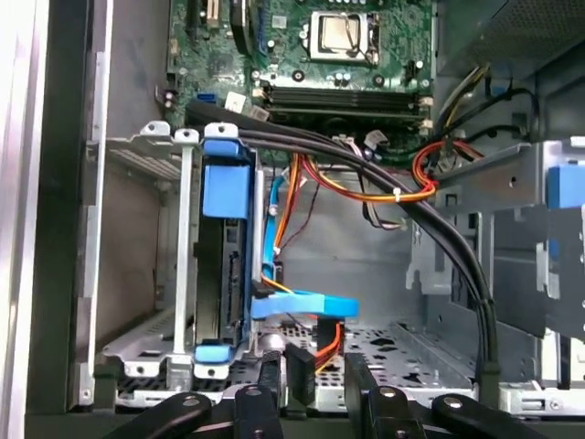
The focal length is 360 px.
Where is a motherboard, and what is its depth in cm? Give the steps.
Position in the image: (330, 68)
Endpoints: (167, 75), (431, 75)
Size in pixels = 431 − 167 = 264 px
Actual size ≈ 24.2 cm
Distance from the camera = focal length × actual size ÷ size in pixels = 360 × 24.2 ÷ 264 = 33.0 cm
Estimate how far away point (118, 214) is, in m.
0.25
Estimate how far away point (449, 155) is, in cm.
29.8
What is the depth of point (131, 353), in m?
0.19
